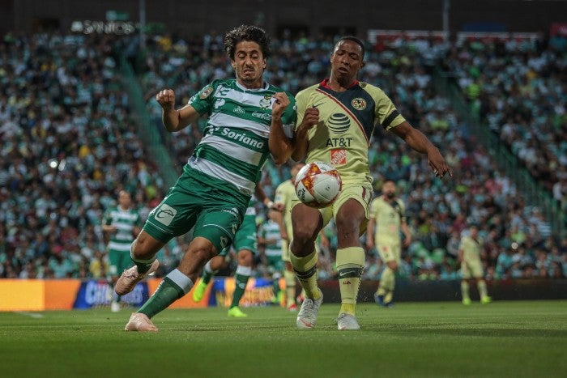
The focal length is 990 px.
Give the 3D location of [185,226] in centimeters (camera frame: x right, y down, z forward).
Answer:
(-86, 33, 878)

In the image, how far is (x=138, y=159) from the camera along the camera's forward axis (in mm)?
27719

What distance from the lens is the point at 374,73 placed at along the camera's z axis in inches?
1363

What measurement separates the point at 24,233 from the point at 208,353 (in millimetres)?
19468

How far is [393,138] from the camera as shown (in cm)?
3111

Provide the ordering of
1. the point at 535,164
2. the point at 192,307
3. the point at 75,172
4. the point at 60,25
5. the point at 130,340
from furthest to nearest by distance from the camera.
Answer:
the point at 60,25, the point at 535,164, the point at 75,172, the point at 192,307, the point at 130,340

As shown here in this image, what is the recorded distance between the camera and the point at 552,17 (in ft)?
149

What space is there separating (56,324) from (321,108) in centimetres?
454

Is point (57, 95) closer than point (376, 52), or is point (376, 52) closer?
point (57, 95)

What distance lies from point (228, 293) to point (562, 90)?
60.7ft

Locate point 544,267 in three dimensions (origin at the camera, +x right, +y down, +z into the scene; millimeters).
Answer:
(6976, 2098, 26500)

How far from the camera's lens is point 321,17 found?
4247 centimetres

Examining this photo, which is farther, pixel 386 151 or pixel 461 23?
pixel 461 23

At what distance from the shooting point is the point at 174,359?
5645 mm

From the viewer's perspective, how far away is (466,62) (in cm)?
3681

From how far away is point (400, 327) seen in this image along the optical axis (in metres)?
9.41

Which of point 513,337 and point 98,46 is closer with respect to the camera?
point 513,337

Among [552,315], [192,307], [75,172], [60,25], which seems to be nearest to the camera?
[552,315]

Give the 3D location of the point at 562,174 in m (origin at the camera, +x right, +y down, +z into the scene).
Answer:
(8.71, -0.46, 30.98)

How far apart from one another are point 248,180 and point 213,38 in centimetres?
2696

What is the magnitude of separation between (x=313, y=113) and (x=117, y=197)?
58.8 feet

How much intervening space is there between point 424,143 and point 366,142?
570mm

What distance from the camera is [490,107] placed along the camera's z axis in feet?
111
